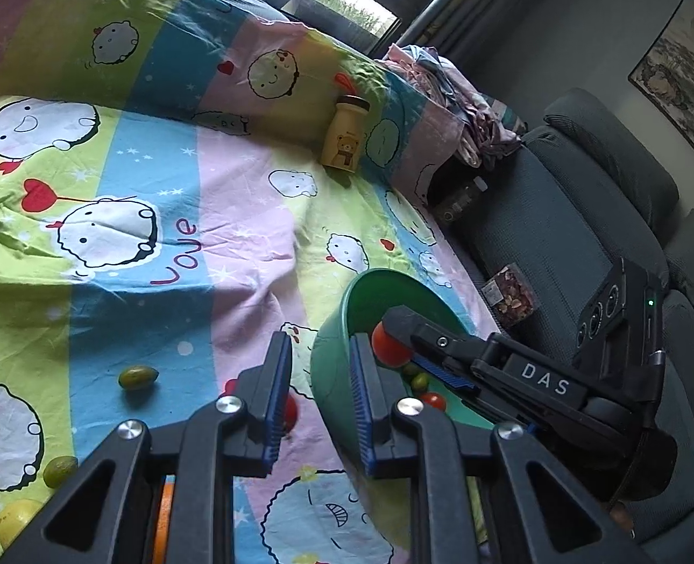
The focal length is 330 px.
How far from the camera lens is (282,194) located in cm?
42.9

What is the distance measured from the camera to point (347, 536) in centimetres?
19.0

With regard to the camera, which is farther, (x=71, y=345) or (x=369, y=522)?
(x=369, y=522)

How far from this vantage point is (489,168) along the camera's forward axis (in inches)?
30.50

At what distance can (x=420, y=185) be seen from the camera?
30.94 inches

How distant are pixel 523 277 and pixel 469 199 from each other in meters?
0.233

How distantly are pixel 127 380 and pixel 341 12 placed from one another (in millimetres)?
1449

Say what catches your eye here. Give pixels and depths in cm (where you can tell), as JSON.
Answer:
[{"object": "red tomato", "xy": [291, 411]}, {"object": "green fruit", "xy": [139, 378], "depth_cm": 18.8}, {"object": "lemon", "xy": [19, 519]}, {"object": "grey sofa", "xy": [567, 230], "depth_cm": 71.6}, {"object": "yellow bear bottle", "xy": [344, 134], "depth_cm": 52.8}, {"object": "plastic bottle", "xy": [460, 198], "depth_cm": 76.6}]

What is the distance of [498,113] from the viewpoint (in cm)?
92.4

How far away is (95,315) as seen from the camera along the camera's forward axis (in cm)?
18.5

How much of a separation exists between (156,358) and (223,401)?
0.589ft

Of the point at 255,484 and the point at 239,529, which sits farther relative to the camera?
the point at 255,484

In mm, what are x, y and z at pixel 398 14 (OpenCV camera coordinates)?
(239, -1114, 1040)

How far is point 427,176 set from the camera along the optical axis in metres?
0.780

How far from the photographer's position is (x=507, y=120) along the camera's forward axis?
92.1 cm

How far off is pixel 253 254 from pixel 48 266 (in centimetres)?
20.1

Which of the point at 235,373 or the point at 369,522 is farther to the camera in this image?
the point at 235,373

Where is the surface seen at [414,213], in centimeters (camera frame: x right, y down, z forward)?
(14.7, -14.6, 69.4)
